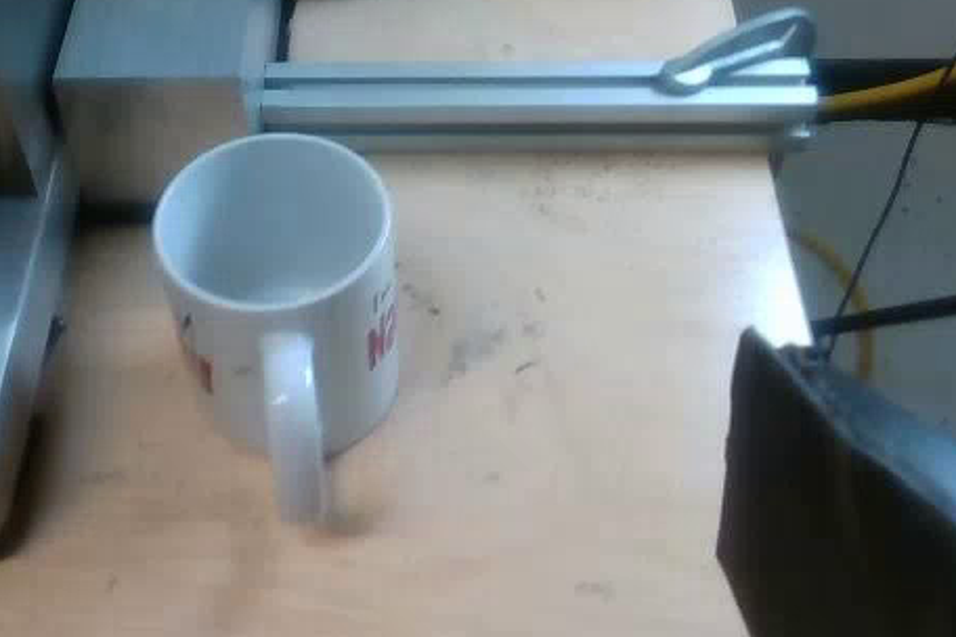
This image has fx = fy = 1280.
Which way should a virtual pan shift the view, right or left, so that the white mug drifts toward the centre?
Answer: left
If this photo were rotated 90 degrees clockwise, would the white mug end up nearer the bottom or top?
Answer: top
